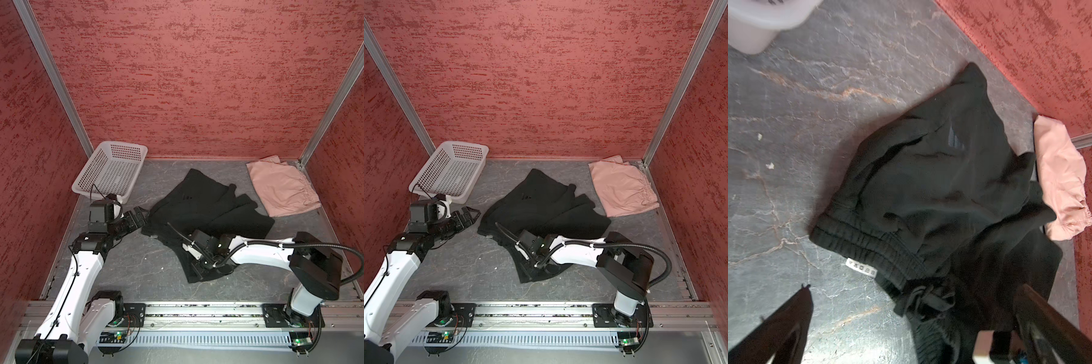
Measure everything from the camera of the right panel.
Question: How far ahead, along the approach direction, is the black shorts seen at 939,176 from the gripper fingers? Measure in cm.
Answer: 22.1 cm

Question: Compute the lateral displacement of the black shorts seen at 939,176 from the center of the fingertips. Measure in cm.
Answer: 4.3 cm right

